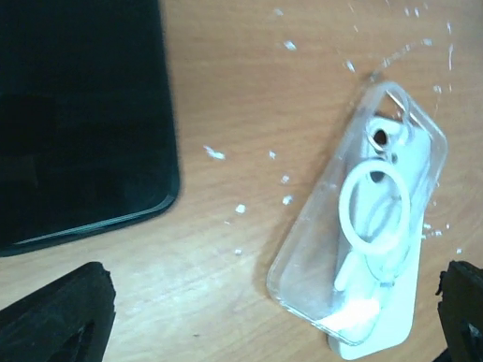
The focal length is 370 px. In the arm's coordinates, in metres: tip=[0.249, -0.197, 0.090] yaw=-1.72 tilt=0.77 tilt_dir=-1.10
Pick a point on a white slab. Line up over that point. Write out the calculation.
White slab: at (375, 347)
Where the gripper would land: (160, 229)
Error right in the picture ~ 0.138 m
Error up in the picture ~ -0.095 m
Picture right, in the arm's axes = (cos(yaw), sin(yaw)) = (cos(-1.72), sin(-1.72)) = (-0.149, -0.989)
Picture up, in the arm's axes = (-sin(yaw), cos(yaw)) = (0.989, -0.149)
Move = error right * picture right + error up * picture up = 0.138 * (-0.149, -0.989) + (-0.095) * (0.989, -0.149) = (-0.115, -0.122) m
Target = tip + move = (0.249, -0.197) + (-0.115, -0.122) = (0.134, -0.319) m
Distance to move = sqrt((-0.115)**2 + (-0.122)**2) = 0.168 m
Lined up already (within 0.02 m)? 0.168 >= 0.02, so no
